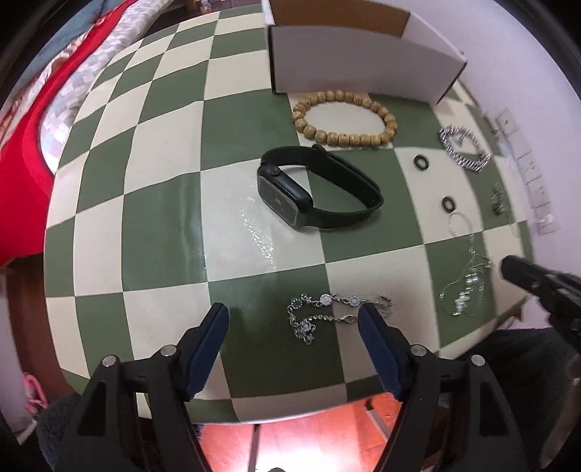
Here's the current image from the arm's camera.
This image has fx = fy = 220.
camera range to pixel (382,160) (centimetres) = 15.4
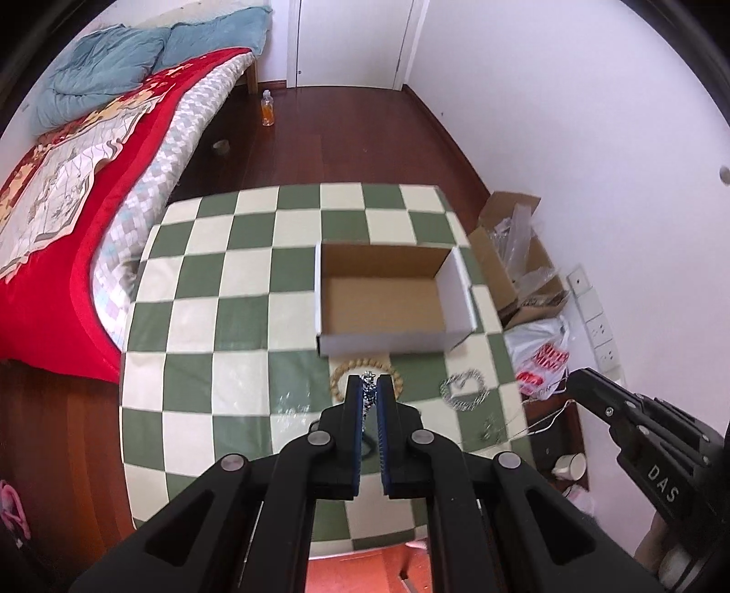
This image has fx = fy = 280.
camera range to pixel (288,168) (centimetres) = 115.8
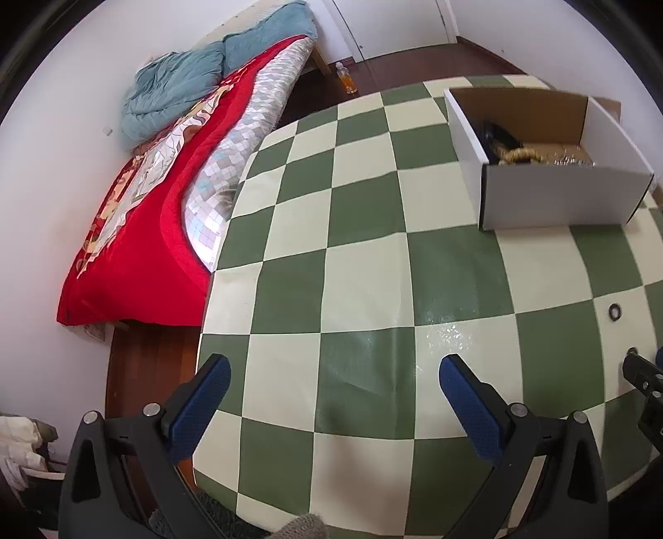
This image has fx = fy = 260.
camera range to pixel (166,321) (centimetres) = 66.6
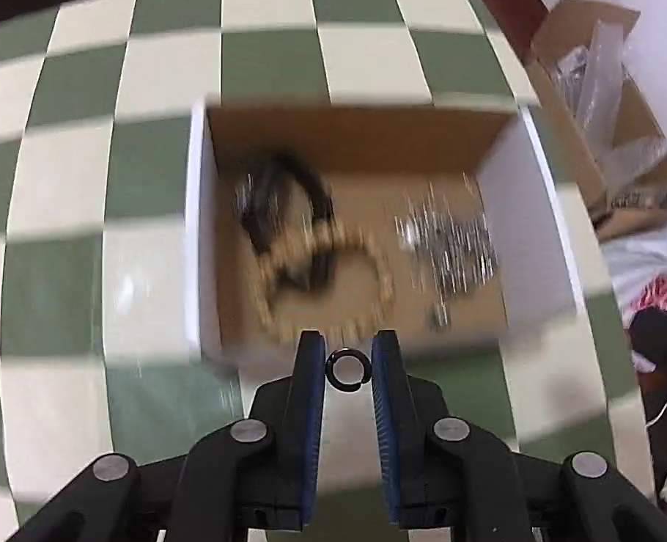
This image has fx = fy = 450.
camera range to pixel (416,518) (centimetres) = 6.5
